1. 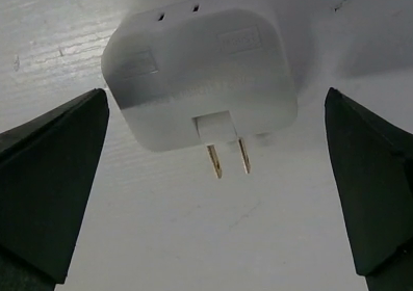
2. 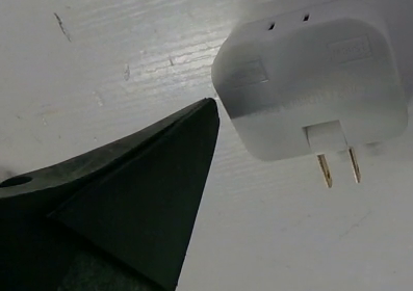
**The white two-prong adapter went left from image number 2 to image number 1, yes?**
yes

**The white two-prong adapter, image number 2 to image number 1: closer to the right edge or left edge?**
left edge

